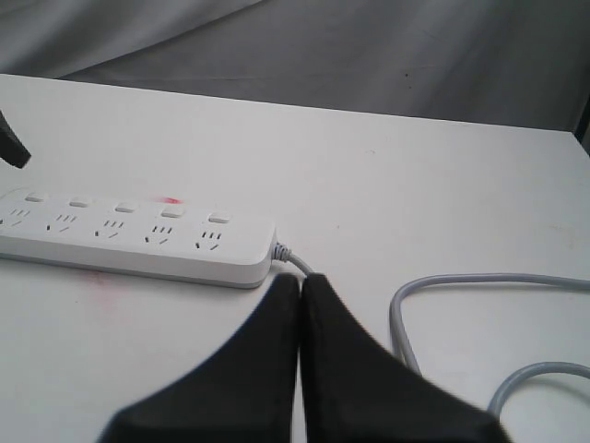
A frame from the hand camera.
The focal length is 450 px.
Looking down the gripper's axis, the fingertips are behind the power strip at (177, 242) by 10 inches.
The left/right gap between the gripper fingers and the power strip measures 4 inches left.
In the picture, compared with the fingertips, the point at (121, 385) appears lower.
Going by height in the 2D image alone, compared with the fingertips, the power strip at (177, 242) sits higher.
